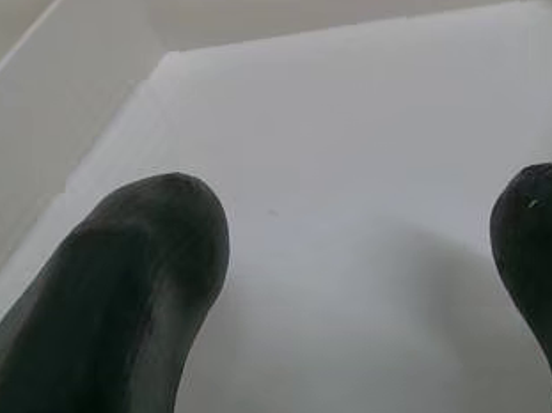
- The spot at pixel (540, 224) closer than the spot at pixel (343, 179)? Reply YES or NO.
- YES
- Which is nearer in depth, the spot at pixel (402, 241) or the spot at pixel (203, 140)?
- The spot at pixel (402, 241)
- Measure the straight-line distance from the spot at pixel (343, 179) to the spot at pixel (402, 241).
- 0.7 in
- From this vantage point, how far off is the spot at pixel (240, 156)?
- 5.9 in
- Range to the spot at pixel (544, 222)?
- 3.3 in
- Camera distance of the spot at pixel (18, 256)?
- 5.7 in
- how far is the spot at pixel (240, 156) from the spot at pixel (540, 224) in real life
- 3.0 in
